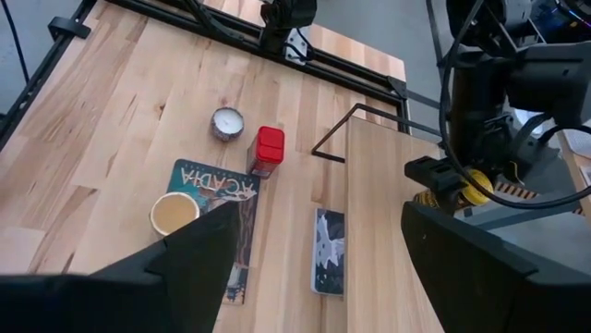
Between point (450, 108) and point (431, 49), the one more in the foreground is point (450, 108).
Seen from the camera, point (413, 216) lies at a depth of 10.1cm.
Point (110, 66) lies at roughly 54.3cm from the camera.
